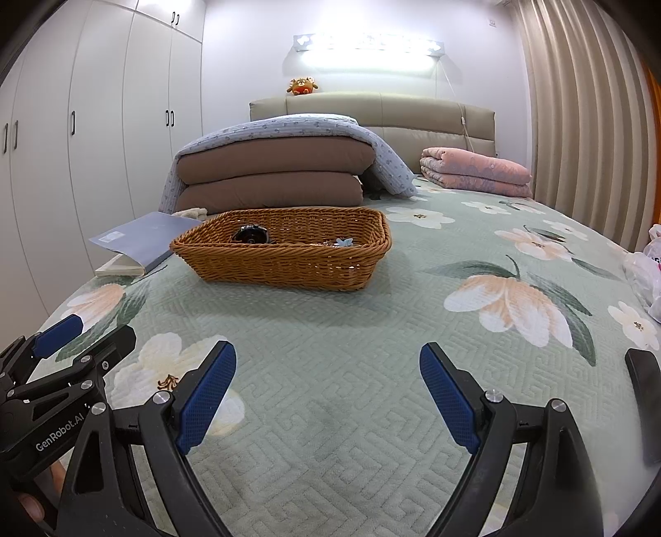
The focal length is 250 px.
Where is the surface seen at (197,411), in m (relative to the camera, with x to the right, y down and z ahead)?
(-0.042, 0.043, 0.064)

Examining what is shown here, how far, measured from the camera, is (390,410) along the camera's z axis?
15.7 centimetres

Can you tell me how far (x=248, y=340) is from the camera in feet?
0.748

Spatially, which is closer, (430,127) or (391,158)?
(391,158)

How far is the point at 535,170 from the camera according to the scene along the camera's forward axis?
1540mm

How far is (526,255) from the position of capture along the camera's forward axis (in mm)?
387

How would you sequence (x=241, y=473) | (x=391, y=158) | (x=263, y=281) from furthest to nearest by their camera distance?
(x=391, y=158) > (x=263, y=281) > (x=241, y=473)

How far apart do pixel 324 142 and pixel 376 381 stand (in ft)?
2.266

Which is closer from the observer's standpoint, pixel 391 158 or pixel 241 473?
pixel 241 473

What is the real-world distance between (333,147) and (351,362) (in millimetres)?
658

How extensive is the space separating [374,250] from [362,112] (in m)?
1.686

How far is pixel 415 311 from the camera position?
259mm

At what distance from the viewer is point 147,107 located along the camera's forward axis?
3.391 ft

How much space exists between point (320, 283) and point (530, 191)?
1.549 m

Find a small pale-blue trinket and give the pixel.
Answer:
[344,242]

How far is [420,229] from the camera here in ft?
1.692

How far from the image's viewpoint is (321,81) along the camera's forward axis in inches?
61.39

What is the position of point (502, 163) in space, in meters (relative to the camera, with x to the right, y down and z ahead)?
(0.971, -0.628, 1.074)
